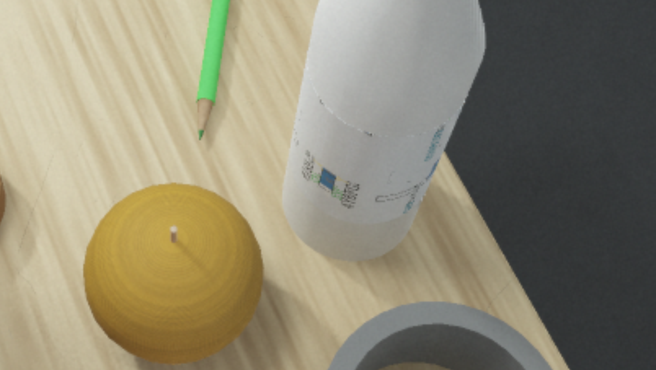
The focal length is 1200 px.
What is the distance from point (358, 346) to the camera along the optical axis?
1.518ft

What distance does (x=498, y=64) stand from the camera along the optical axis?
160.3 cm

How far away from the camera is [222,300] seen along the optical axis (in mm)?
456

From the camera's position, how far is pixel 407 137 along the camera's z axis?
0.429 m

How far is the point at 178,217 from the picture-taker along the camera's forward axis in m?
0.458

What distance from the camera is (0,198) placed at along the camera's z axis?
1.670 feet

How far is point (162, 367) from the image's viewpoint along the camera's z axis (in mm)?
499

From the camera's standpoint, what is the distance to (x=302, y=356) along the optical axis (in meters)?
0.509
